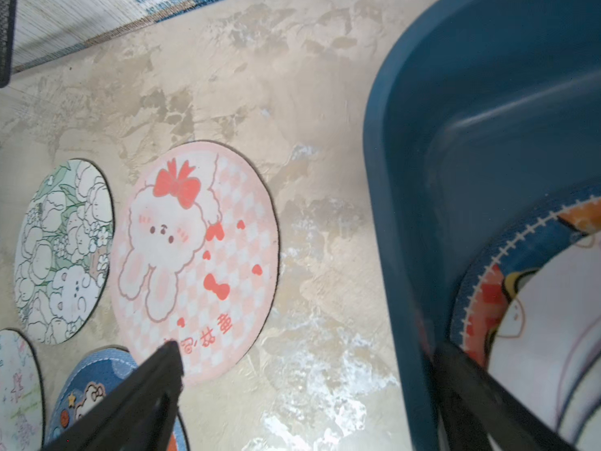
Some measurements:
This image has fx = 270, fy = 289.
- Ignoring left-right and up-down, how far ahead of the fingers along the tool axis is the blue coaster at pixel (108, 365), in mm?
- About 93 mm, forward only.
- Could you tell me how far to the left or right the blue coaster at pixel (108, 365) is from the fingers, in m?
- Estimate: 0.177 m to the left.
